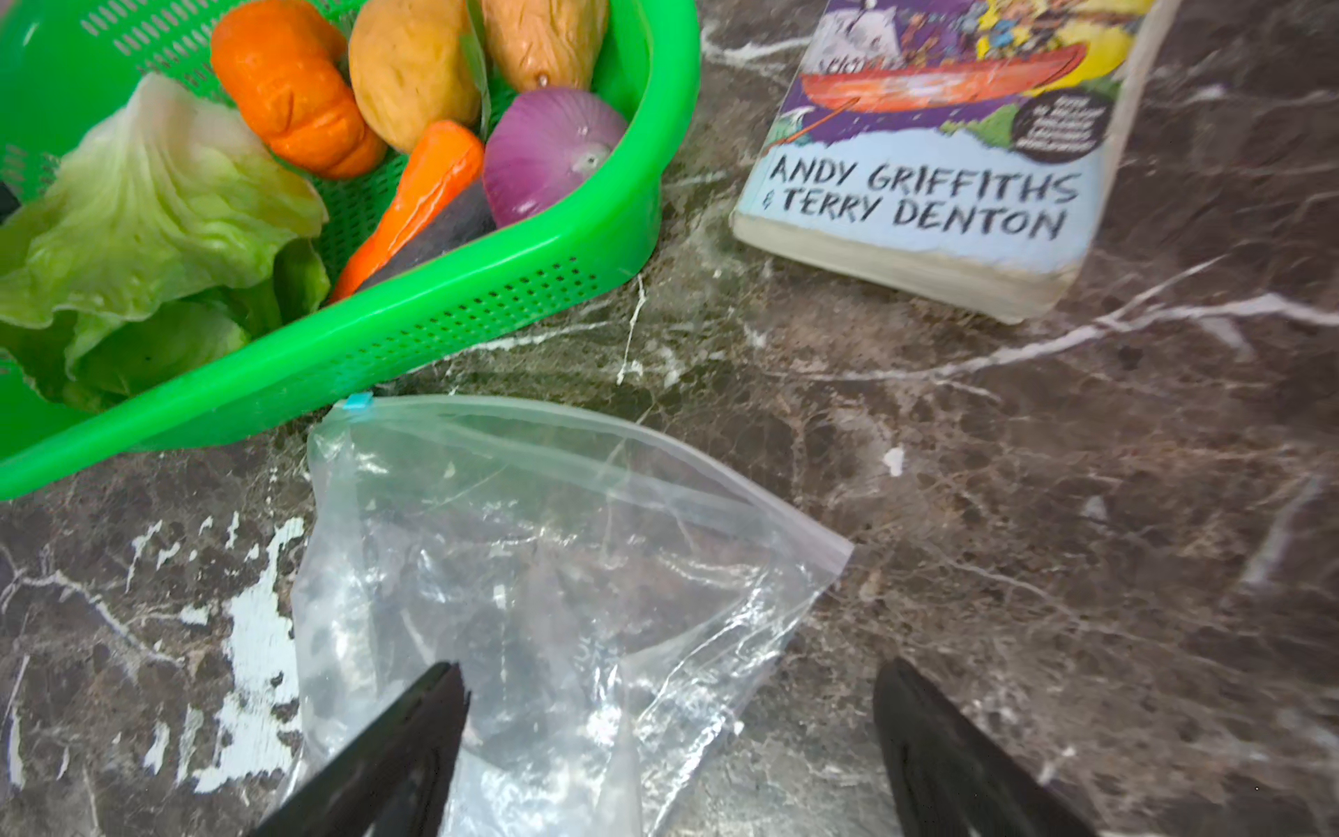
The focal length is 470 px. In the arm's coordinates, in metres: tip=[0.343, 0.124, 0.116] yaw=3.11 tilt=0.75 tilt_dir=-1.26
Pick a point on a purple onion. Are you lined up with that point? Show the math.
Purple onion: at (555, 137)
Going straight down, the gripper lands at: (738, 610)
Error right in the image: about -0.057 m
Error up in the image: about 0.175 m
Image right, in the arm's axes = (cos(yaw), sin(yaw)) = (cos(3.11), sin(3.11)) = (-1.000, 0.032)
Image up, in the arm's axes = (-sin(yaw), cos(yaw)) = (-0.032, -1.000)
Move = error right * image right + error up * image up = -0.057 * (-1.000, 0.032) + 0.175 * (-0.032, -1.000) = (0.051, -0.177) m
Target = tip + move = (0.343, 0.124) + (0.051, -0.177) = (0.394, -0.053) m
Distance to move = sqrt(0.051^2 + (-0.177)^2) = 0.184 m
Lined up (within 0.02 m)? 0.184 >= 0.02, so no
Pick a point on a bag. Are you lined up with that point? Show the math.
Bag: at (537, 545)
Going straight down, the gripper lands at: (738, 610)
Error right in the image: about -0.097 m
Error up in the image: about 0.025 m
Image right, in the arm's axes = (cos(yaw), sin(yaw)) = (cos(3.11), sin(3.11)) = (-1.000, 0.032)
Image up, in the arm's axes = (-sin(yaw), cos(yaw)) = (-0.032, -1.000)
Move = error right * image right + error up * image up = -0.097 * (-1.000, 0.032) + 0.025 * (-0.032, -1.000) = (0.096, -0.028) m
Target = tip + move = (0.343, 0.124) + (0.096, -0.028) = (0.439, 0.096) m
Distance to move = sqrt(0.096^2 + (-0.028)^2) = 0.100 m
Lined up (within 0.02 m)? 0.100 >= 0.02, so no
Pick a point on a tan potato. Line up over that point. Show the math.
Tan potato: at (411, 77)
Going straight down, the gripper lands at: (738, 610)
Error right in the image: about -0.149 m
Error up in the image: about 0.244 m
Image right, in the arm's axes = (cos(yaw), sin(yaw)) = (cos(3.11), sin(3.11)) = (-1.000, 0.032)
Image up, in the arm's axes = (-sin(yaw), cos(yaw)) = (-0.032, -1.000)
Move = error right * image right + error up * image up = -0.149 * (-1.000, 0.032) + 0.244 * (-0.032, -1.000) = (0.141, -0.249) m
Target = tip + move = (0.343, 0.124) + (0.141, -0.249) = (0.484, -0.125) m
Distance to move = sqrt(0.141^2 + (-0.249)^2) = 0.286 m
Lined up already (within 0.02 m)? 0.286 >= 0.02, so no
